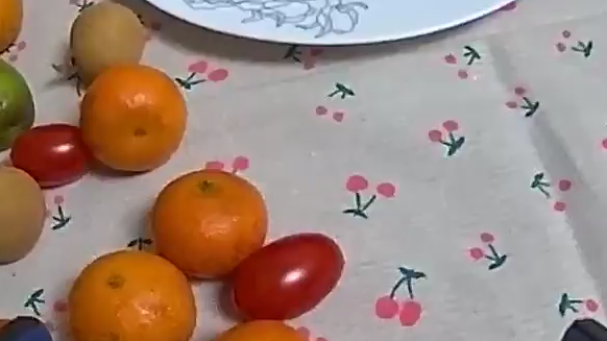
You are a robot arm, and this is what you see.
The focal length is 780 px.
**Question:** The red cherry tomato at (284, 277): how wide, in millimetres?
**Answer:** 21 mm.

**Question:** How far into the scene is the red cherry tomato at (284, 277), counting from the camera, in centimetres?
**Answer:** 20 cm.

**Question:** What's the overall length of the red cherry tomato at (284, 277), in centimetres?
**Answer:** 3 cm.

